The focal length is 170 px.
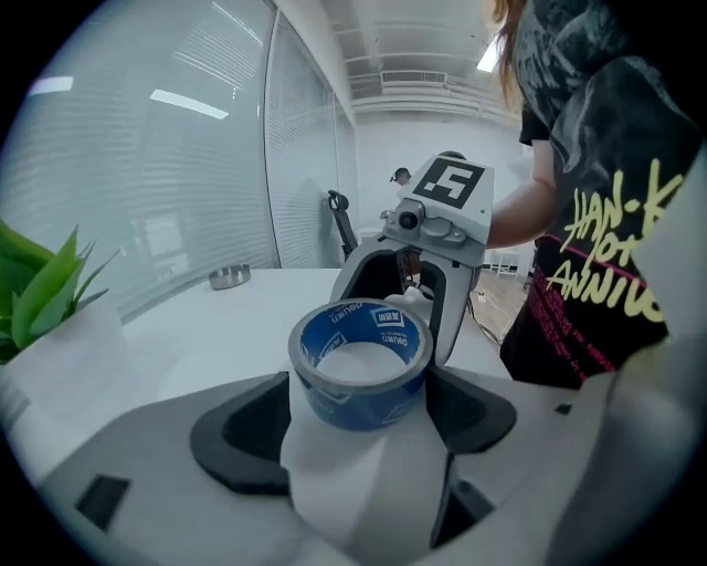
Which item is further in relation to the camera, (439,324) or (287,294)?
(287,294)

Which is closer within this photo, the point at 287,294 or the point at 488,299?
the point at 287,294

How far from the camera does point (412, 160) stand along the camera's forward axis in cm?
220.7

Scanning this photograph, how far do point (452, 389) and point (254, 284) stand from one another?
0.376m

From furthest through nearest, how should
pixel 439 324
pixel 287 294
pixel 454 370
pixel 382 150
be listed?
pixel 382 150 → pixel 287 294 → pixel 439 324 → pixel 454 370

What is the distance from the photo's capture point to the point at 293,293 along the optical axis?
280 millimetres

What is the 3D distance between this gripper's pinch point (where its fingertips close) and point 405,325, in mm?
39

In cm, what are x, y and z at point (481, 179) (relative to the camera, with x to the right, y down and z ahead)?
(11.7, -9.7, 11.8)

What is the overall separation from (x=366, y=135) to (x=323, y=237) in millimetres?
2238

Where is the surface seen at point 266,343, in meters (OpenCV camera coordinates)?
(-0.096, 0.065, 0.164)

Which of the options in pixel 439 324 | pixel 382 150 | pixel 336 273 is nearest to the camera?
pixel 439 324

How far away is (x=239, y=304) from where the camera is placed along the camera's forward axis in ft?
0.808

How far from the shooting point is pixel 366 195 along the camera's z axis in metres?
2.478

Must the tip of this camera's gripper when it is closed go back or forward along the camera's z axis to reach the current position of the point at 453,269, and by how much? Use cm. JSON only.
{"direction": "forward", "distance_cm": 2.2}

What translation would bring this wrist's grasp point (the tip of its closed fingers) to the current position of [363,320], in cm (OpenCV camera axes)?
(-0.1, -2.3, 2.7)

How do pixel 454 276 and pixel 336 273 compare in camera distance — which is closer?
pixel 454 276

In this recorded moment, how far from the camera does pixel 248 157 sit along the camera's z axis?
19.35 inches

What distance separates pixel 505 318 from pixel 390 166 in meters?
2.580

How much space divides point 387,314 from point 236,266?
414 millimetres

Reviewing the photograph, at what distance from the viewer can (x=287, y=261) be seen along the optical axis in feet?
2.669

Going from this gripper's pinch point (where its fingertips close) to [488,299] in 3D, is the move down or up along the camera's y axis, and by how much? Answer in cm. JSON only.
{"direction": "down", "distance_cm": 11.8}

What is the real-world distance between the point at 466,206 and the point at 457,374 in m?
0.130

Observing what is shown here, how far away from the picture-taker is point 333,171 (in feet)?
4.500

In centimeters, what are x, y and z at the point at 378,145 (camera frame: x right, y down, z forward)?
(36.8, -220.3, 218.5)

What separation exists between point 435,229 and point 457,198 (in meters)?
0.035

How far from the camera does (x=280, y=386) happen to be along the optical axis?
0.072 metres

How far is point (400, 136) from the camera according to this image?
6.847 feet
